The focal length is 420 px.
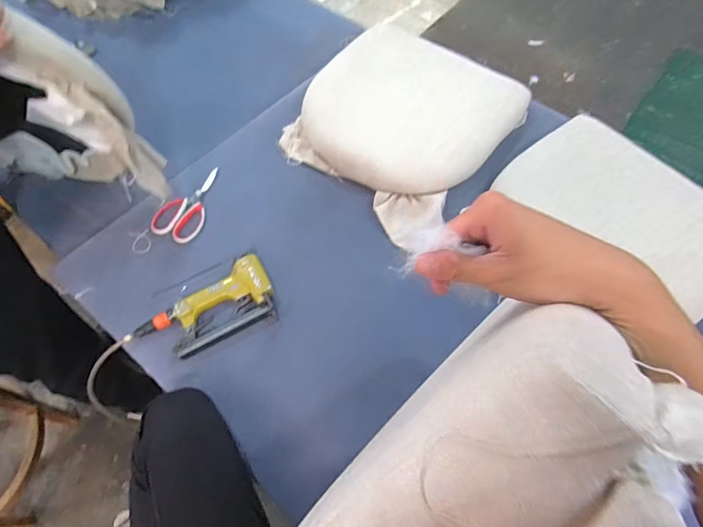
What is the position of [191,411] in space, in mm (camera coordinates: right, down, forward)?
(-236, 219, 620)

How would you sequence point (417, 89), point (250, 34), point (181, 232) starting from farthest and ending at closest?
point (250, 34) → point (417, 89) → point (181, 232)

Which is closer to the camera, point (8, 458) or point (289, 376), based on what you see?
point (289, 376)

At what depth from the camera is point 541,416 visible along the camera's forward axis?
0.607 ft

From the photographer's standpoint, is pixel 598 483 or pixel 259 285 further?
pixel 259 285

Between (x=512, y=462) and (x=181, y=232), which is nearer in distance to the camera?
(x=512, y=462)

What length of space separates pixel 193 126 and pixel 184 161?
10.5cm

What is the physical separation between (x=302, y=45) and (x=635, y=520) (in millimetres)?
1214

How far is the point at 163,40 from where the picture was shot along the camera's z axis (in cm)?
116.8

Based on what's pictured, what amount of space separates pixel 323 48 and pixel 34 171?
746mm

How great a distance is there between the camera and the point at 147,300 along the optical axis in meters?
0.79

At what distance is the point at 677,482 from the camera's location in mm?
178

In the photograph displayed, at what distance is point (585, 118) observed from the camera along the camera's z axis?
1.02 m

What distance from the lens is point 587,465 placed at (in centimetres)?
17.4

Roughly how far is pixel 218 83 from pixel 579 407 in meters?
1.11

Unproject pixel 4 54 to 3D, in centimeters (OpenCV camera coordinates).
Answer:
(-47.6, -28.7, 57.5)

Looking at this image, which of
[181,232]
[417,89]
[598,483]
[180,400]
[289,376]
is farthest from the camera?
[417,89]

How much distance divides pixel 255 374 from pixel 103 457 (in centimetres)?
96.6

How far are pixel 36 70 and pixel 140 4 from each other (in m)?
0.76

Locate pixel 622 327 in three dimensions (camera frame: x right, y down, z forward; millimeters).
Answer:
(167, 40, 258)

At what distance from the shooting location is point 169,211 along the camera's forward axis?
0.86m

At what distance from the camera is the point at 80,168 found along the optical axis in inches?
35.04

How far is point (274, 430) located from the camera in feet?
2.28
